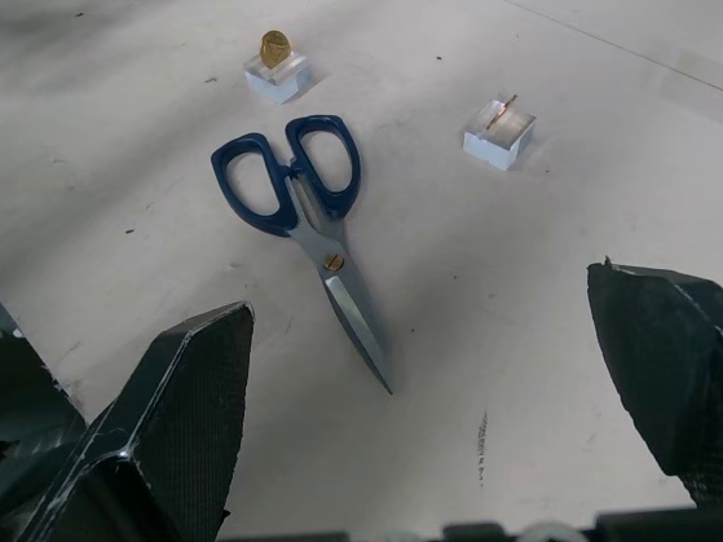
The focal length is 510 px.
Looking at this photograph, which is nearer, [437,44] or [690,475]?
[690,475]

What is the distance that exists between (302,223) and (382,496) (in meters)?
0.139

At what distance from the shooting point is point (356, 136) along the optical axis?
12.64 inches

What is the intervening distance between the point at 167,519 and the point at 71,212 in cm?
27.5

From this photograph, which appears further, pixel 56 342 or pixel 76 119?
pixel 76 119

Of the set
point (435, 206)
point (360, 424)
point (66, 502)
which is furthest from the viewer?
point (435, 206)

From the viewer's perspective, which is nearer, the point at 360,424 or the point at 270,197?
the point at 360,424

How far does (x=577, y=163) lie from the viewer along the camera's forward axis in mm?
302

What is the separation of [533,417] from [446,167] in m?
0.153

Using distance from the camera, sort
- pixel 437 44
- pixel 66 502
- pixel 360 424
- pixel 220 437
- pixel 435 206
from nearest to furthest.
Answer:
pixel 66 502 < pixel 220 437 < pixel 360 424 < pixel 435 206 < pixel 437 44

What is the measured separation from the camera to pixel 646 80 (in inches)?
13.68

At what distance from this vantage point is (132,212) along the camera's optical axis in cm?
28.9

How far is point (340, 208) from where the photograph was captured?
275 mm

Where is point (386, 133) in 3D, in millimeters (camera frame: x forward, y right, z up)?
(322, 16, 87)

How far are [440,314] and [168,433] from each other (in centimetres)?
18.9

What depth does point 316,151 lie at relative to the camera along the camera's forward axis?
0.314 meters

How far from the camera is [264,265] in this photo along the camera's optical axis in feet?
0.868

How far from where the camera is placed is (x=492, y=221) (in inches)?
10.93

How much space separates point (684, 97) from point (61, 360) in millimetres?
404

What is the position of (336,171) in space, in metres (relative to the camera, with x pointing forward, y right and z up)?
(0.304, -0.014, 0.059)

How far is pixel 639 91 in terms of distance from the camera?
341 millimetres

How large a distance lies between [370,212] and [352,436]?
12.5cm

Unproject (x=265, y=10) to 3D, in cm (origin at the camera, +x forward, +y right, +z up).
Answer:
(41.2, -7.7, 21.1)
